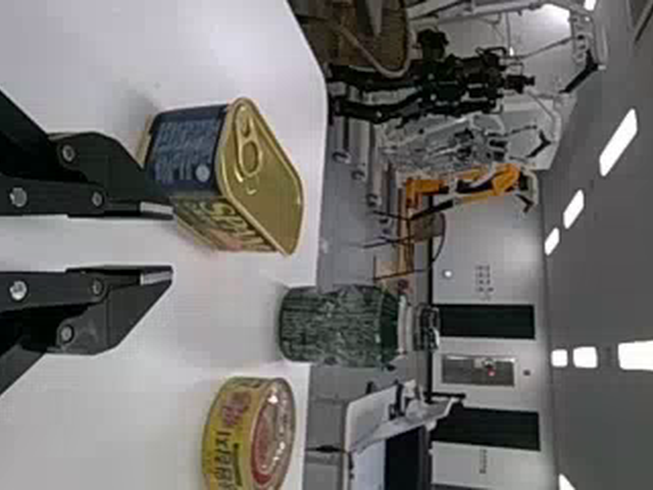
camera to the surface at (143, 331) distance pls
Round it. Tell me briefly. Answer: It's roughly 0.2 meters from the lens.
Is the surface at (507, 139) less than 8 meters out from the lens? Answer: yep
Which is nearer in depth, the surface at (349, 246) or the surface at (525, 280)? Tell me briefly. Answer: The surface at (349, 246), it seems.
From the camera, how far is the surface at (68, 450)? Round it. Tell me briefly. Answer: 0.2 meters.
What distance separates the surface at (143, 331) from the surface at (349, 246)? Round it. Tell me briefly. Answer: Estimated: 3.5 meters.
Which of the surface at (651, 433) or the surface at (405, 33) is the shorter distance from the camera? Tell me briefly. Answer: The surface at (405, 33) is closest.
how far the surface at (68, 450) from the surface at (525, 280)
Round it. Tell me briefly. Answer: The distance is about 8.1 meters.
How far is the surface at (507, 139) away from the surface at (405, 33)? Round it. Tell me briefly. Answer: Around 2.3 meters.
